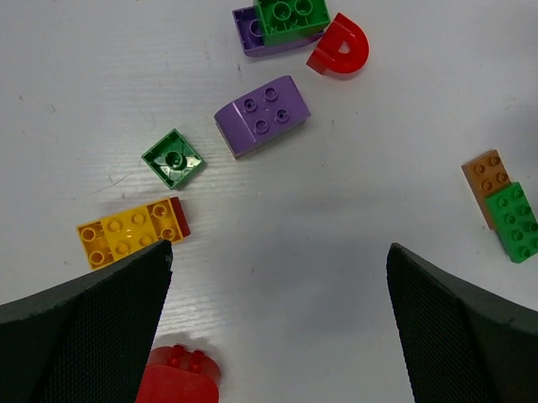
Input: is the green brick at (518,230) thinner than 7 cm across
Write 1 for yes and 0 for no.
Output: 1
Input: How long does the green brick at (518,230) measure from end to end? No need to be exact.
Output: 6 cm
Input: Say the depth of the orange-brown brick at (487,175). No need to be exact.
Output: 32 cm
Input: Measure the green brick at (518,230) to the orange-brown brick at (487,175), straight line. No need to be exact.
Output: 5 cm
